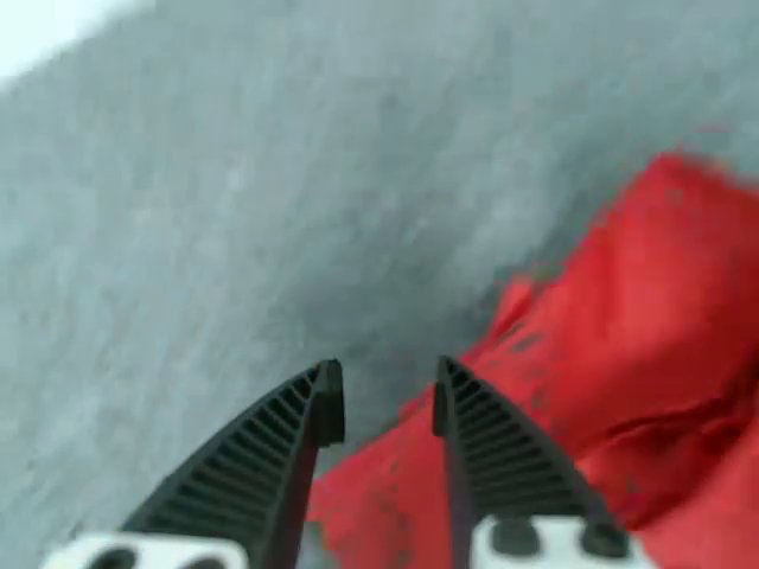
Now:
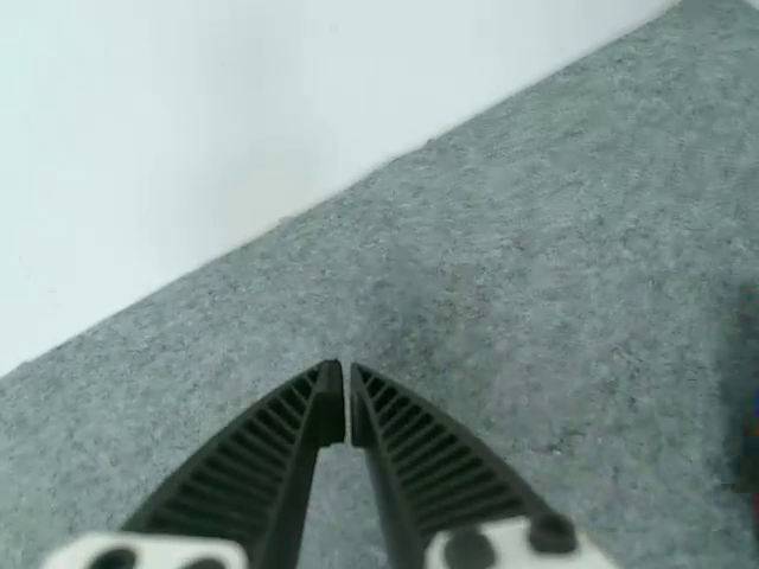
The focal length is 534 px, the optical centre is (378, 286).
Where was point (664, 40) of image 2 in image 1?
out of view
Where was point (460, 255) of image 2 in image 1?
[397, 67]
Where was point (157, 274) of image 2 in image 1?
out of view
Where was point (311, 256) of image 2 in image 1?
[161, 80]
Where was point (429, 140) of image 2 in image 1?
out of view
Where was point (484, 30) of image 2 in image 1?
out of view
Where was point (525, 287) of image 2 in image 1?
[499, 113]
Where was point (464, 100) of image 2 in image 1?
out of view
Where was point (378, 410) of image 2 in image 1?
on the gripper
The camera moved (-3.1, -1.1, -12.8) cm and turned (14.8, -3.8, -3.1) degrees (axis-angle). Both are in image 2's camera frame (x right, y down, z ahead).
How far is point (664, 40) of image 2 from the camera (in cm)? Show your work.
In image 1: out of view, so can't triangulate
Depth ≈ 50.6 cm
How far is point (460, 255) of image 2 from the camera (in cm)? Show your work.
In image 1: (397, 67)
Lens distortion: small
Without the rotation = (397, 67) rotated by (-14.8, 3.8, 3.1) degrees = (438, 217)
Disparity in y = 217 − 255 = -38 px
Pixels from centre = 217 − 286 = -69 px
Depth = (focal length × move down − pixels from centre × move ahead) / disparity = (534 × (-1.1) − (-69) × (-12.8)) / (-38) = (-587.4 − 883.2) / (-38) = -1470.6 / (-38) = 38.7 cm
